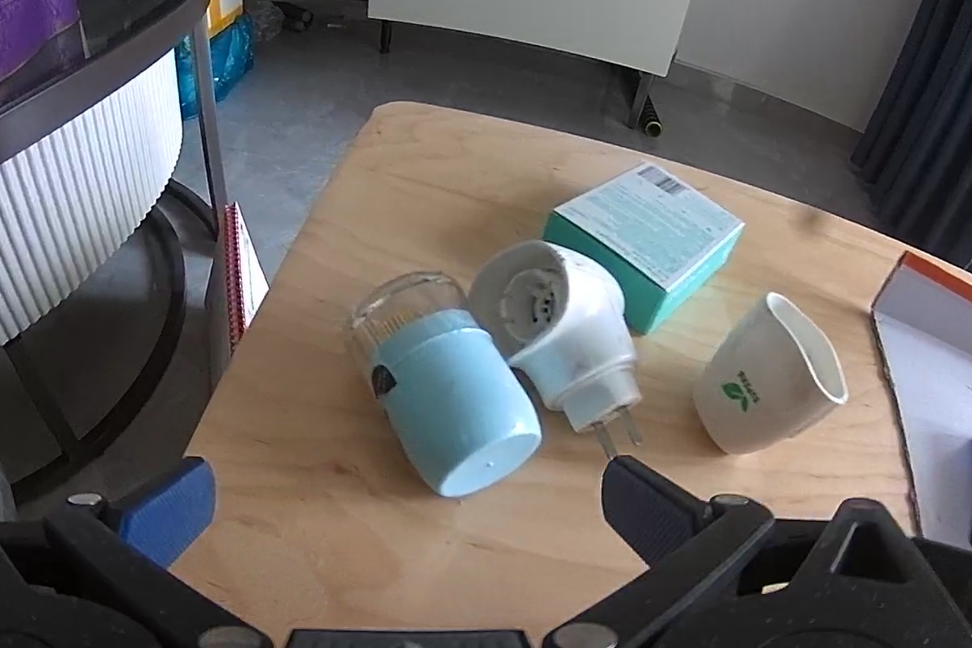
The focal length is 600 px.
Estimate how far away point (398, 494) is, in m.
0.204
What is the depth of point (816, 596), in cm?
5.9
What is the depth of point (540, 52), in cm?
145.8
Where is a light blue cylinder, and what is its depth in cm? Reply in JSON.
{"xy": [464, 420], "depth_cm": 18.0}
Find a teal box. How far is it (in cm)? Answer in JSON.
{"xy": [661, 238], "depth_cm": 27.1}
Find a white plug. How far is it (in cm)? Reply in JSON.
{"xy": [549, 307], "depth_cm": 20.6}
